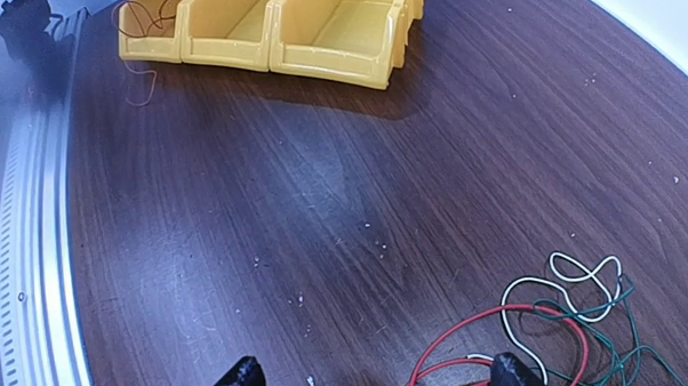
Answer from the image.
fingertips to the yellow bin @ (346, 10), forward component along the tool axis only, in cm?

Still 42.8 centimetres.

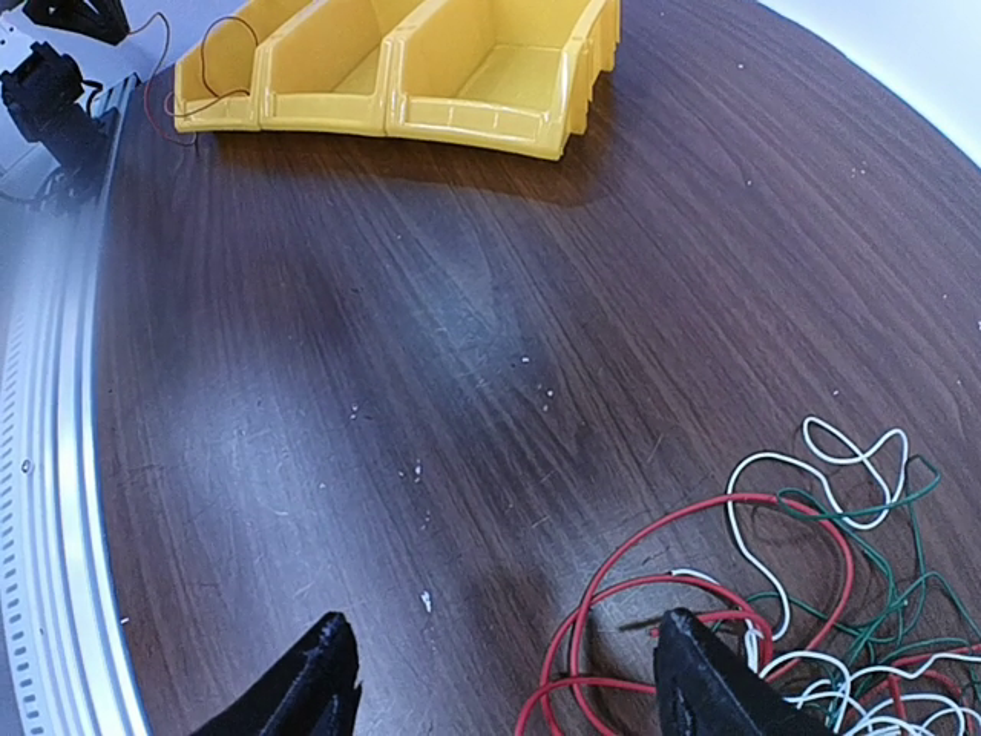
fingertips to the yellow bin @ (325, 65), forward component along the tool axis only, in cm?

Still 38.5 centimetres.

